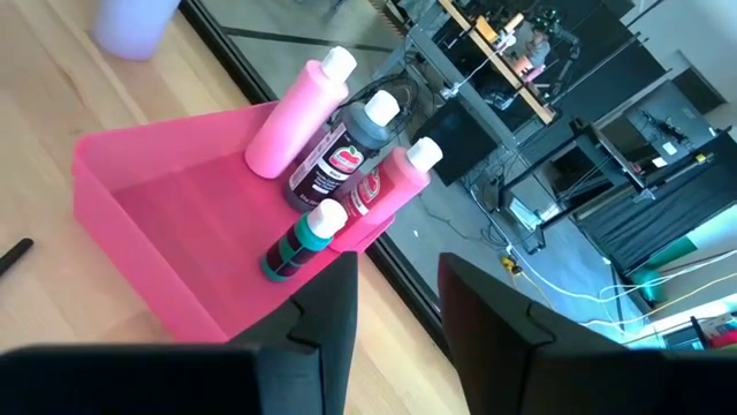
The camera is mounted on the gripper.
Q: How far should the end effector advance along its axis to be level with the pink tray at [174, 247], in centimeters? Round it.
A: The pink tray at [174, 247] is 18 centimeters ahead.
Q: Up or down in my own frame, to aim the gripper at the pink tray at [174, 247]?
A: Move the gripper down.
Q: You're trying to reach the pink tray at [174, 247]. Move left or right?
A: Left, no doubt.
